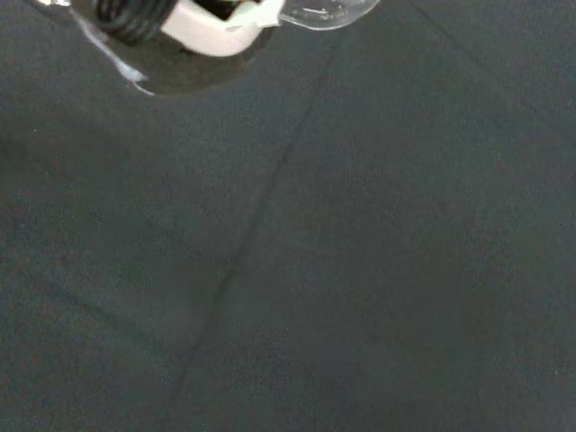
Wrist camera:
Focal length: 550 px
Relative to the camera, the surface at [112, 375] sits at a depth of 12.0 inches.
A straight line from the surface at [168, 236] to the surface at [112, 375] would be 3.5 inches long.
From the surface at [127, 215] to the surface at [280, 274] it is 4.3 inches.
The surface at [339, 346] is at a depth of 15.1 inches.
The surface at [110, 122] is at a depth of 13.8 inches.
The direct distance between the surface at [339, 346] and the surface at [110, 122] works out to 8.4 inches.
Relative to the camera, the surface at [127, 215] sits at a depth of 13.3 inches.
The surface at [168, 236] has a depth from the camera of 13.6 inches.
